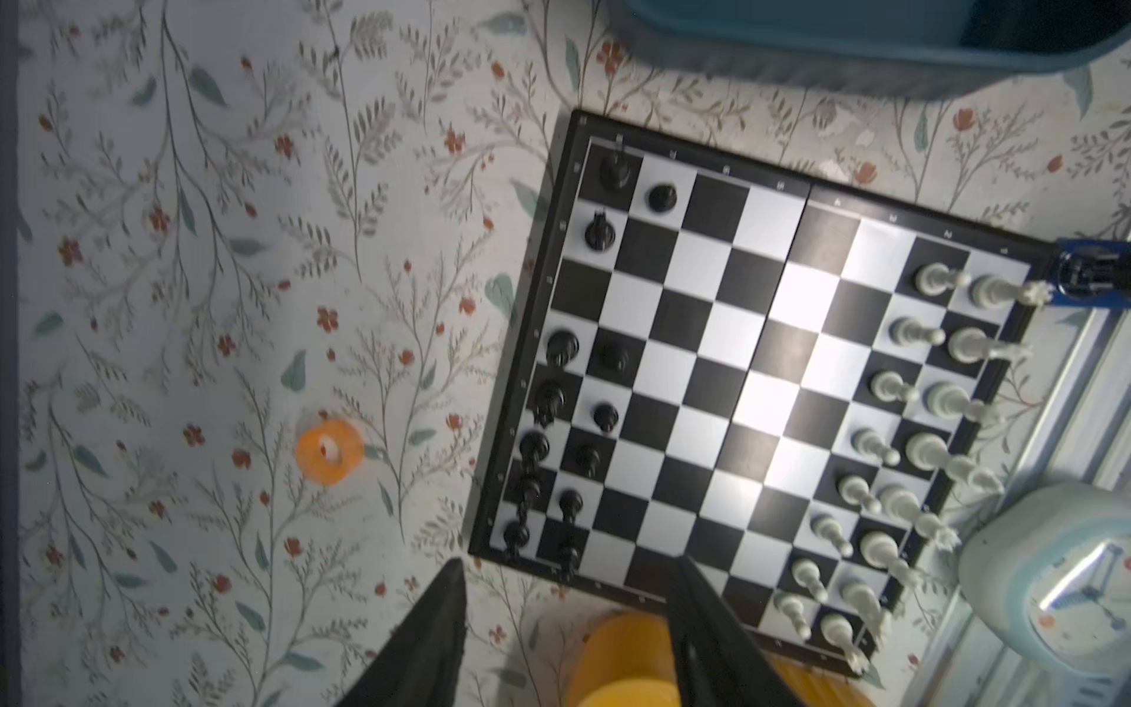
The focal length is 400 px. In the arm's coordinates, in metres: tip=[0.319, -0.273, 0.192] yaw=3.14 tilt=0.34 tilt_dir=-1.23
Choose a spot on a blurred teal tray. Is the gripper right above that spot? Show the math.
Blurred teal tray: pixel (858, 54)
Where the gripper would land: (591, 399)
Offset right in the image ≈ 0.116 m
Offset up in the image ≈ 0.157 m
Image right, in the arm's axes = (cos(yaw), sin(yaw)) = (cos(3.14), sin(3.14)) = (-1.000, 0.002)
Image up, in the arm's axes = (-sin(yaw), cos(yaw)) = (-0.002, -1.000)
Move = offset right × image right + offset up × image up = 0.116 × (-1.000, 0.002) + 0.157 × (-0.002, -1.000) = (-0.116, -0.157) m
Target = tip + move = (0.319, -0.273) + (-0.116, -0.157) = (0.203, -0.430) m
Distance to move = √((-0.116)² + (-0.157)²) = 0.195 m
Lined up (within 0.02 m)? 0.195 ≥ 0.02, so no
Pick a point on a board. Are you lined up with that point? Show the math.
Board: pixel (764, 378)
Where the gripper would land: (591, 399)
Offset right in the image ≈ 0.106 m
Offset up in the image ≈ 0.014 m
Image right, in the arm's axes = (cos(yaw), sin(yaw)) = (cos(3.14), sin(3.14)) = (-1.000, 0.002)
Image up, in the arm's axes = (-sin(yaw), cos(yaw)) = (-0.002, -1.000)
Move = offset right × image right + offset up × image up = 0.106 × (-1.000, 0.002) + 0.014 × (-0.002, -1.000) = (-0.106, -0.014) m
Target = tip + move = (0.319, -0.273) + (-0.106, -0.014) = (0.213, -0.287) m
Distance to move = √((-0.106)² + (-0.014)²) = 0.107 m
Lined up (within 0.02 m)? 0.107 ≥ 0.02, so no
